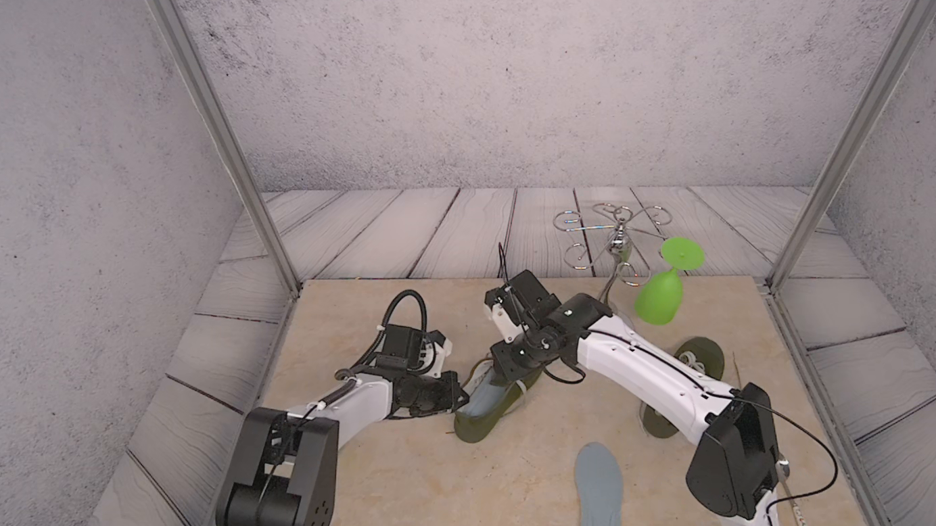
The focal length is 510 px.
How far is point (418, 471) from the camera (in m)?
0.931
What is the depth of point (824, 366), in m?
1.102
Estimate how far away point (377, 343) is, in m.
0.790
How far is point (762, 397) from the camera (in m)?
0.538
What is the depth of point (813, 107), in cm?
95.0
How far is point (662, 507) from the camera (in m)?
0.880
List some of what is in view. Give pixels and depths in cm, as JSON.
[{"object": "silver metal glass stand", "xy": [611, 234], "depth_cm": 92.6}, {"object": "hanging green plastic wine glass", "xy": [659, 297], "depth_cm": 96.0}]
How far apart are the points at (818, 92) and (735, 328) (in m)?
0.488
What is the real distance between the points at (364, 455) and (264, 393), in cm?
30.0
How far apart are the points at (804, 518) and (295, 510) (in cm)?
81.2
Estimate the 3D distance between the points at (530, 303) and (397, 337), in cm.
22.8
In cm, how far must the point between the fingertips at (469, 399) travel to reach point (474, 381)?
3.8
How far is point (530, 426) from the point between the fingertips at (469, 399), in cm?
13.3
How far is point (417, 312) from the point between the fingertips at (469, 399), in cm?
19.9
